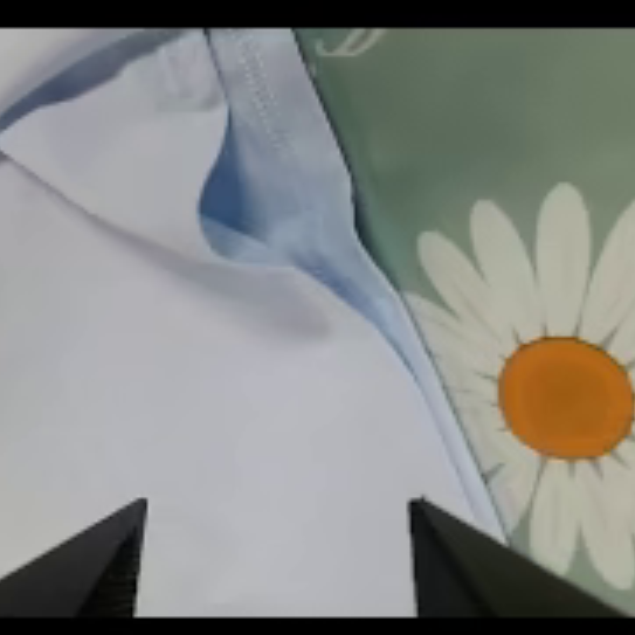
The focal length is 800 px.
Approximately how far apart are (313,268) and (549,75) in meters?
0.09

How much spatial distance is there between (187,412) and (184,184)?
0.287 feet

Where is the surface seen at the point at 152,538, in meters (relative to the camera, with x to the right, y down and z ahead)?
(-0.070, 0.094, 0.334)

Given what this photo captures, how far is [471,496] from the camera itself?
0.26m

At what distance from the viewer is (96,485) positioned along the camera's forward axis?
1.111 ft

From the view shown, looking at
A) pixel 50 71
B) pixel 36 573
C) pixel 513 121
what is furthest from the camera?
pixel 50 71

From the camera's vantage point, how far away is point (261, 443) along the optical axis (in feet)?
0.96

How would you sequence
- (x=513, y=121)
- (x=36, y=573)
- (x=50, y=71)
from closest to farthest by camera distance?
(x=36, y=573)
(x=513, y=121)
(x=50, y=71)

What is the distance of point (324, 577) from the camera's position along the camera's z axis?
297 millimetres

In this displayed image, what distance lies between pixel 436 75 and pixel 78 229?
0.493 ft

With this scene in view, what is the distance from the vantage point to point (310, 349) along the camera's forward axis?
27.3 cm

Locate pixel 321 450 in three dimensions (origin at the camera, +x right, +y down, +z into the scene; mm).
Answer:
(1, 47, 283)

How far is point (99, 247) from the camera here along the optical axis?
0.30 meters

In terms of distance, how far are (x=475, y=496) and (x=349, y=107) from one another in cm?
12.7

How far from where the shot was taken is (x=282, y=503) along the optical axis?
0.974ft

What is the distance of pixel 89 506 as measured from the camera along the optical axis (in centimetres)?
34.4

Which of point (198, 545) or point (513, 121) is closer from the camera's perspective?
point (513, 121)

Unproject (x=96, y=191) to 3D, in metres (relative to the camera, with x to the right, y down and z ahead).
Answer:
(-0.081, -0.046, 0.295)

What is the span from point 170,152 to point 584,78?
13.3cm

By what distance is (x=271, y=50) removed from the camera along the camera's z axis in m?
0.25

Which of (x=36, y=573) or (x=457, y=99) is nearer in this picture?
(x=36, y=573)

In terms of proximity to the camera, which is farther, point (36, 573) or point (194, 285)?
point (194, 285)

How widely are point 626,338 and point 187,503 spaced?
18.0 centimetres
